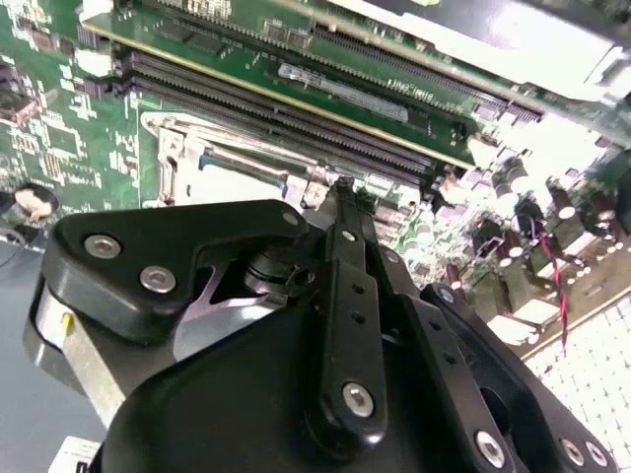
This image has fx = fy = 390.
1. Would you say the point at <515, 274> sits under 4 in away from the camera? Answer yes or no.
no
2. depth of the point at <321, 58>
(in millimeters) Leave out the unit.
145
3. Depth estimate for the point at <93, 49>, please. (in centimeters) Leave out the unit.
13.8
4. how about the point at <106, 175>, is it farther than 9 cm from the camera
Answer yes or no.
yes
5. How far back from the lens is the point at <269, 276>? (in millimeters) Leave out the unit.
111
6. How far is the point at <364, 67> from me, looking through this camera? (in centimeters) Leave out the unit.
14.5
